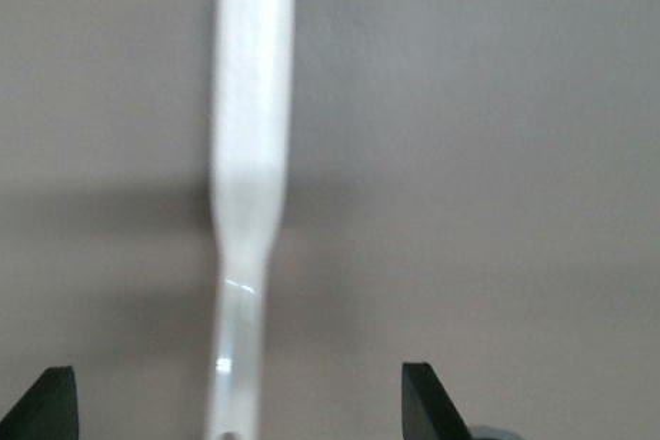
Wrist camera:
The remaining forward travel before the fingers are even with the brush handle is 0.129 metres.
